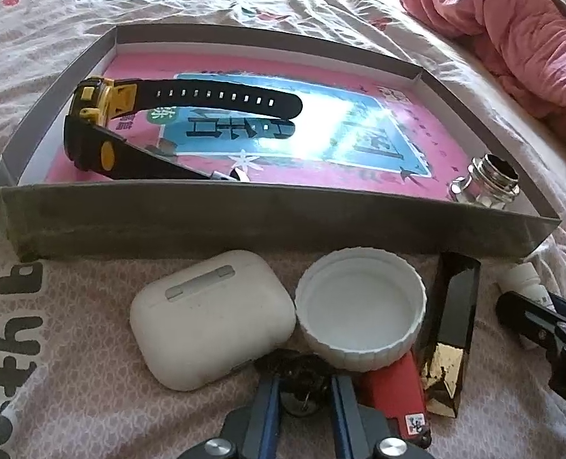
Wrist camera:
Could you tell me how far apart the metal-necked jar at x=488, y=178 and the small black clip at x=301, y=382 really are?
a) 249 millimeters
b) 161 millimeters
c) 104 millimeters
b)
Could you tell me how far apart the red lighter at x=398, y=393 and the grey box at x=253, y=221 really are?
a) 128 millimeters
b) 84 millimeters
b)
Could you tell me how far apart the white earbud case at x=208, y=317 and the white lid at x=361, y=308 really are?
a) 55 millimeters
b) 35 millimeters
a)
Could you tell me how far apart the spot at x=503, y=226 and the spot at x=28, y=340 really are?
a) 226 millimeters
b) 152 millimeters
a)
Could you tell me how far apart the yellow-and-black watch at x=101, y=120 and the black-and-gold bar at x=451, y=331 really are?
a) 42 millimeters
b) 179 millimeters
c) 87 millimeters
b)
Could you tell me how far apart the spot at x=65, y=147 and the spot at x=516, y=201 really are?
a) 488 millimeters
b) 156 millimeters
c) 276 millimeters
c)
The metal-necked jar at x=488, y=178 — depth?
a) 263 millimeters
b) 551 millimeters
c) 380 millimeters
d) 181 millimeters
d)
